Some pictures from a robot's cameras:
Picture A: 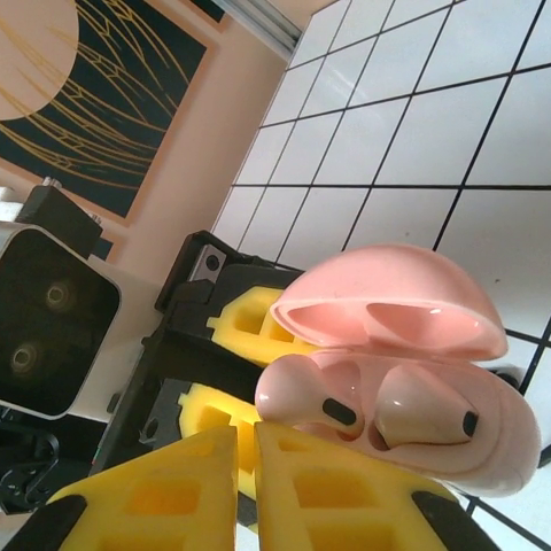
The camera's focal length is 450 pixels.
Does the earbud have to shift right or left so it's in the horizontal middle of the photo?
Left
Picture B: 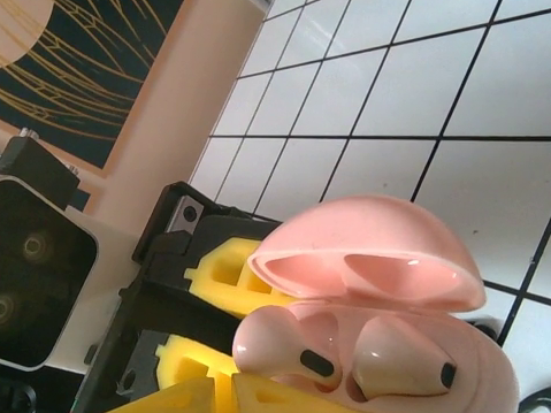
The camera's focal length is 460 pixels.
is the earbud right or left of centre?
Right
